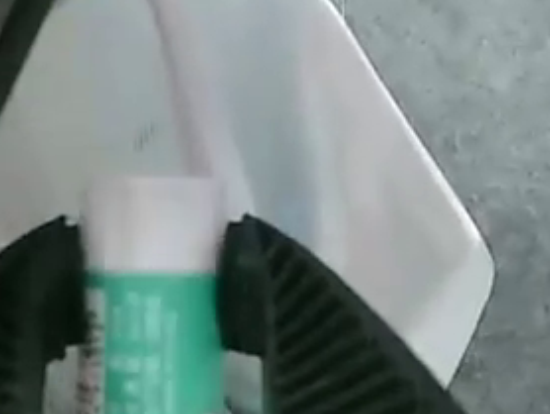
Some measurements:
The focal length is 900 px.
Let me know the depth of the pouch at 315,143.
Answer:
31.6 centimeters
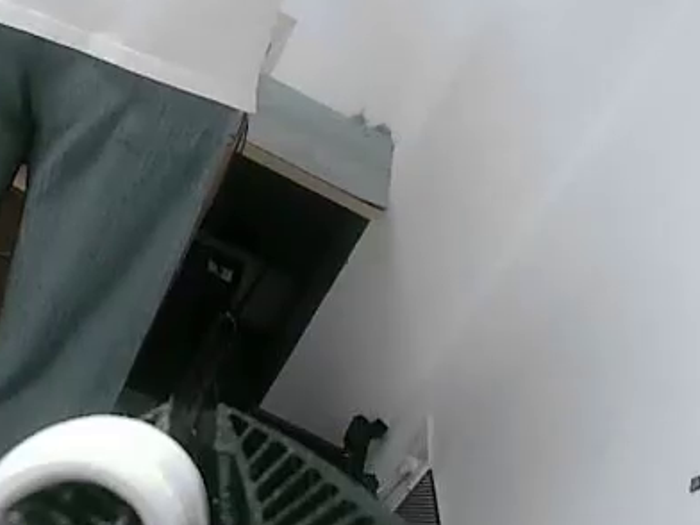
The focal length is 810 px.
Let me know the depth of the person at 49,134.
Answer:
74.8 centimeters
